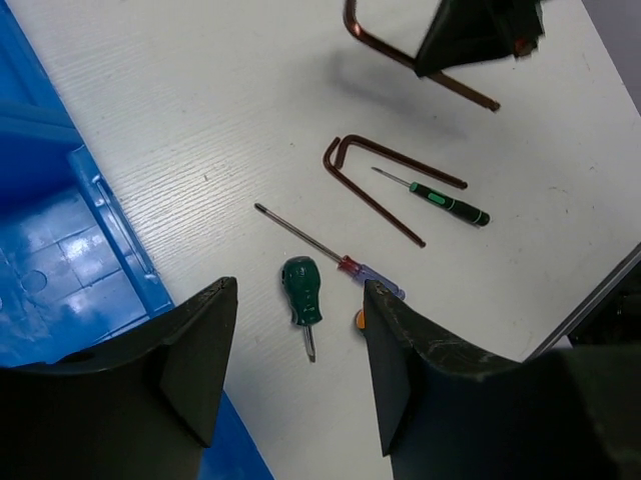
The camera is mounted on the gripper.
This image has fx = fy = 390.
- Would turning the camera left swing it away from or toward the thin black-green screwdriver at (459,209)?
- away from
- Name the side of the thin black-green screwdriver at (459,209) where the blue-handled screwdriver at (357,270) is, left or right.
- left
